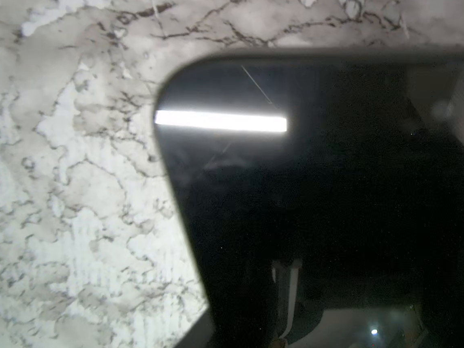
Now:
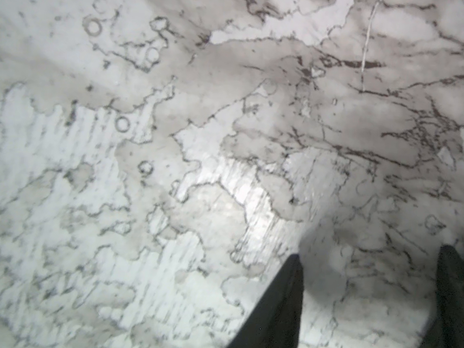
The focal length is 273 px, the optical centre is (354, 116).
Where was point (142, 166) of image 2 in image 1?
[24, 163]
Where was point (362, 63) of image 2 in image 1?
[154, 9]
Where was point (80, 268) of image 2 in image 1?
[21, 258]
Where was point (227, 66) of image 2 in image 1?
[47, 53]
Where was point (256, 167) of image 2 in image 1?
[109, 138]
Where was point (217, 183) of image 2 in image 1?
[85, 161]
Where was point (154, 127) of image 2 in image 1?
[18, 127]
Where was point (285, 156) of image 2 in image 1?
[127, 121]
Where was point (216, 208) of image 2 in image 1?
[94, 182]
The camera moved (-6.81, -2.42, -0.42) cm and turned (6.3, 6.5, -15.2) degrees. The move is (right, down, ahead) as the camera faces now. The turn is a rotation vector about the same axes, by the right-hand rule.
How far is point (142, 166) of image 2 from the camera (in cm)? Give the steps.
Match in image 1: (24, 163)
Lens distortion: small
Without the rotation = (24, 163) rotated by (-6.3, -6.5, 15.2) degrees = (-73, 95)
Disparity in x = -73 - 142 = -215 px
Pixels from centre = -73 - 354 = -427 px
Depth = (focal length * move right - pixels from centre * move ahead) / disparity = (273 * (-6.81) - (-427) * (-0.42)) / (-215) = (-1859.13 - 179.34) / (-215) = -2038.47 / (-215) = 9.5 cm
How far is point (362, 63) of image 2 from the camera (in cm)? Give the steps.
Match in image 1: (154, 9)
Lens distortion: small, but non-square pixels can throw off triangulation
Estimated depth: about 8.9 cm
